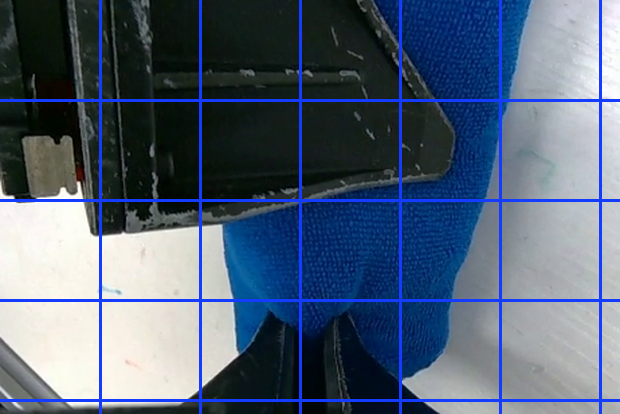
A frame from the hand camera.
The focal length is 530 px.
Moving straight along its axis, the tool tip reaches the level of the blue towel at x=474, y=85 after 3.4 centimeters.
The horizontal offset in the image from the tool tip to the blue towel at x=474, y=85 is 4.1 centimeters right.
